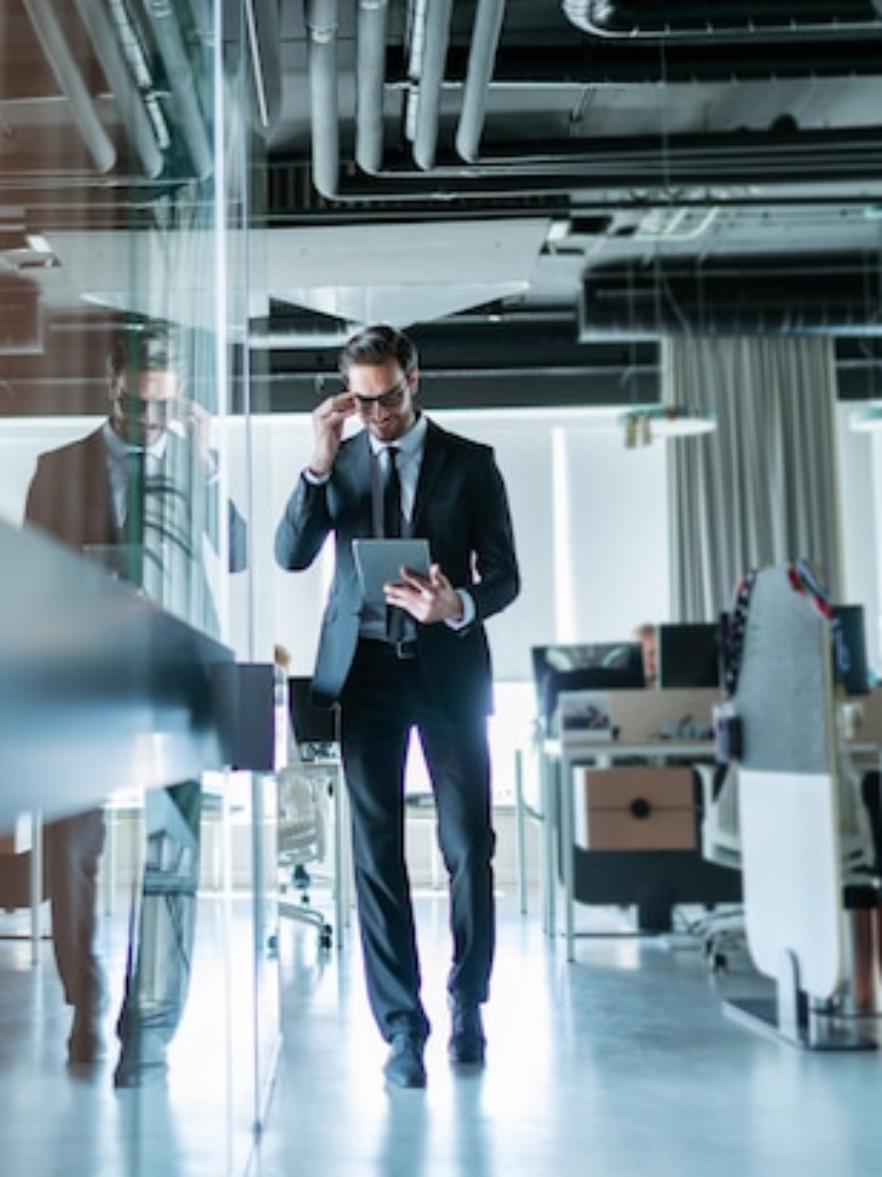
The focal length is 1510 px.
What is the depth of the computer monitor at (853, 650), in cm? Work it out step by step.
Endpoints: (847, 604), (853, 696)
True span ≈ 21.6 cm
Apparent span = sqrt((853 - 847)^2 + (696 - 604)^2) = 92 px
Depth = focal length * true span / apparent span = 1510 * 21.6 / 92 = 354.5 cm
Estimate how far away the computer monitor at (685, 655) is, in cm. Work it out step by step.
Endpoints: (689, 622), (689, 688)
True span ≈ 25.1 cm
Apparent span = 688 - 622 = 66 px
Depth = focal length * true span / apparent span = 1510 * 25.1 / 66 = 574.3 cm
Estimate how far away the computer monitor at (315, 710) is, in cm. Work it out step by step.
Endpoints: (311, 676), (311, 743)
True span ≈ 16.2 cm
Apparent span = 743 - 676 = 67 px
Depth = focal length * true span / apparent span = 1510 * 16.2 / 67 = 365.1 cm
